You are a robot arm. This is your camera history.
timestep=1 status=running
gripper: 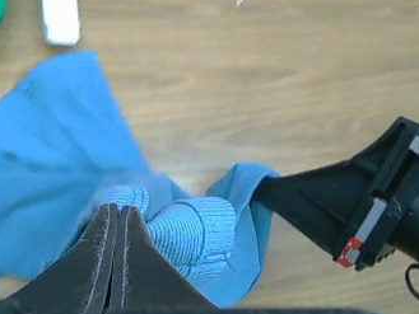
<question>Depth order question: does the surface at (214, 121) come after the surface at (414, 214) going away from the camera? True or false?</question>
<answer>true</answer>
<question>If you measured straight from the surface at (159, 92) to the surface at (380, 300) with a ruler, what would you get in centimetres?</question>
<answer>29.6cm</answer>
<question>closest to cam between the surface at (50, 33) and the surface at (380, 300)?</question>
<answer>the surface at (50, 33)</answer>
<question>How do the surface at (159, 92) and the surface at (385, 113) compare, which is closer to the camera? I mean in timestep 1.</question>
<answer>the surface at (159, 92)</answer>
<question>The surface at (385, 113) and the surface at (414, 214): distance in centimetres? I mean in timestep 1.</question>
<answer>28.2cm</answer>
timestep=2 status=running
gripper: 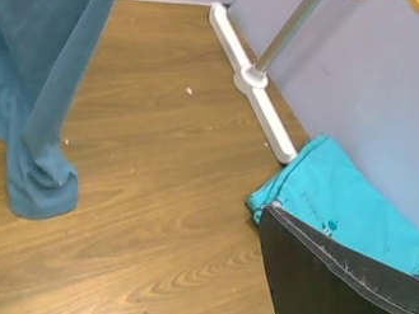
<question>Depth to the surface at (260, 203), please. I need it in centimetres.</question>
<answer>74.4cm</answer>
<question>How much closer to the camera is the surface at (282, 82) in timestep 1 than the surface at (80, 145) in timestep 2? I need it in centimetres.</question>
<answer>11.3cm</answer>
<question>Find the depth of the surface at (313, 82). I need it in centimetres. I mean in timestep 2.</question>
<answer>98.8cm</answer>
